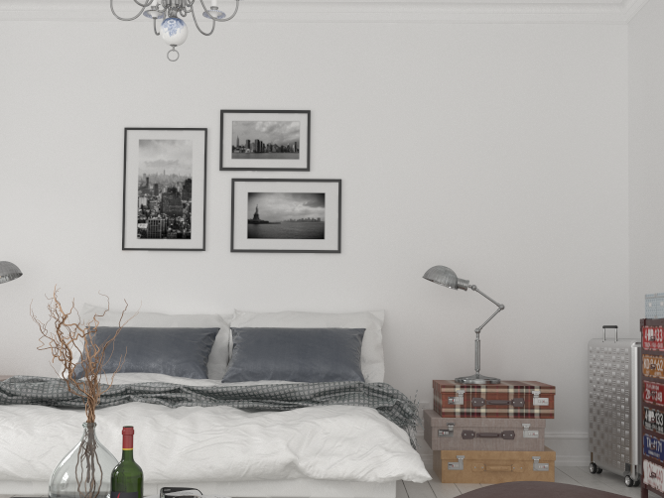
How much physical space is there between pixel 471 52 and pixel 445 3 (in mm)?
359

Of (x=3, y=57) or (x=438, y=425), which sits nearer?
(x=438, y=425)

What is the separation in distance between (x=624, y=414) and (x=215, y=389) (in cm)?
243

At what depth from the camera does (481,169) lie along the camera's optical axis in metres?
5.79

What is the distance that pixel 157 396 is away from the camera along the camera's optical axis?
3840 millimetres

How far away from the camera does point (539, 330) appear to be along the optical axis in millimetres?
5690

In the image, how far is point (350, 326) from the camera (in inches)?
214

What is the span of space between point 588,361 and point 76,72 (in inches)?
149

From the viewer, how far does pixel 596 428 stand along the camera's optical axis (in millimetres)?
5257

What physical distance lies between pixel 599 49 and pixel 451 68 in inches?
38.9

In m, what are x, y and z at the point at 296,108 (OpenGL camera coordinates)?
(-0.24, 0.92, -5.85)

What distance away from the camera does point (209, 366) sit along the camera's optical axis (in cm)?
533

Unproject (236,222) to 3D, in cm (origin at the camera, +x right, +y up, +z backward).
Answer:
(-62, 17, -578)

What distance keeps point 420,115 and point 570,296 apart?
1.53m

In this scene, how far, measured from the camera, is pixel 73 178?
583 centimetres

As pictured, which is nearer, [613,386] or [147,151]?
[613,386]

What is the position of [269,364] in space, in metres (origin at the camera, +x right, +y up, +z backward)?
(-0.36, -0.66, -5.01)

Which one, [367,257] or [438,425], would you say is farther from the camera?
[367,257]

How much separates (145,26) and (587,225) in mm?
3191

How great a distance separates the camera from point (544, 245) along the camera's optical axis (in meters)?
5.74

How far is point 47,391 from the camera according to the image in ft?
12.5
